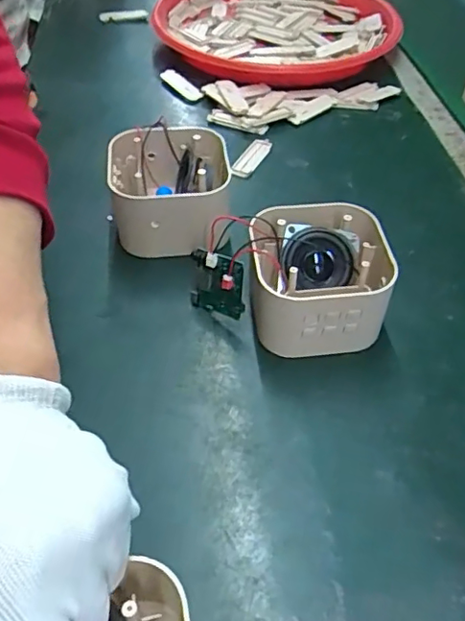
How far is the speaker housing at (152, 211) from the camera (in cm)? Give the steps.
Edge pixels: (161, 124), (161, 258)
Real size ≈ 10.4 cm
Size in the image = 258 − 124 = 134 px
Focal length ≈ 570 px
Distance = focal length × real size ÷ size in the image = 570 × 10.4 ÷ 134 = 44.2 cm
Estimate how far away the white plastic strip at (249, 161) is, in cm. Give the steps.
Edge pixels: (267, 139), (236, 176)
Real size ≈ 4.5 cm
Size in the image = √((267 − 236)² + (176 − 139)²) = 48 px
Distance = focal length × real size ÷ size in the image = 570 × 4.5 ÷ 48 = 53.4 cm
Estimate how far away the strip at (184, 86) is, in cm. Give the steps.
Edge pixels: (162, 72), (199, 101)
Real size ≈ 5.0 cm
Size in the image = √((199 − 162)² + (101 − 72)²) = 47 px
Distance = focal length × real size ÷ size in the image = 570 × 5.0 ÷ 47 = 60.6 cm
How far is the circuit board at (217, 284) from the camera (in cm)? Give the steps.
Edge pixels: (223, 247), (223, 315)
Real size ≈ 4.6 cm
Size in the image = 315 − 247 = 68 px
Distance = focal length × real size ÷ size in the image = 570 × 4.6 ÷ 68 = 38.6 cm
